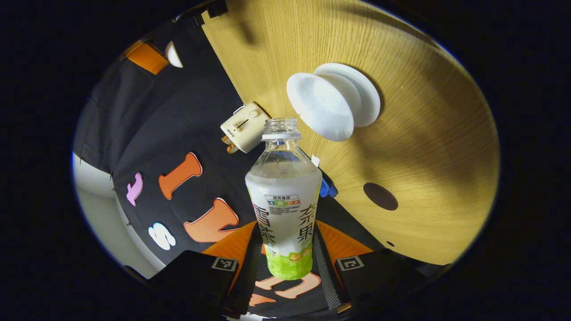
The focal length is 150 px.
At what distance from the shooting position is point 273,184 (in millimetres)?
85

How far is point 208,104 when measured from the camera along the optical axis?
581mm

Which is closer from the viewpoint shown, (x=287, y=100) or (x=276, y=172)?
(x=276, y=172)

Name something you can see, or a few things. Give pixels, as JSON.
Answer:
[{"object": "water bottle", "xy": [284, 209]}]

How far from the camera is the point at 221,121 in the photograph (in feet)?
1.99

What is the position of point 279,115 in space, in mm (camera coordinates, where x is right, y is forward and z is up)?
(-16, 412, 165)

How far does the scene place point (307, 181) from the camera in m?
0.09

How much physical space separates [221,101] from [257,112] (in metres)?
0.32

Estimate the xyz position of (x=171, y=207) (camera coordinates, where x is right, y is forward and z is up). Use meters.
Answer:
(-0.610, 0.560, -0.272)

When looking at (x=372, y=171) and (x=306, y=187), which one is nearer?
(x=306, y=187)

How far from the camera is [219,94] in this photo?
0.59 metres

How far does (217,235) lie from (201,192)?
25.5cm

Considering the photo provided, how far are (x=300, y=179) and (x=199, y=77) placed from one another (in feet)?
2.74

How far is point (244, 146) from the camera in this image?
1.500 ft

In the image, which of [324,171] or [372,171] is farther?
[324,171]

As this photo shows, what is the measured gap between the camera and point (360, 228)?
559 millimetres

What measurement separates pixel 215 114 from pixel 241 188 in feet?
1.39

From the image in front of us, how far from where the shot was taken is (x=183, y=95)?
1.737 ft
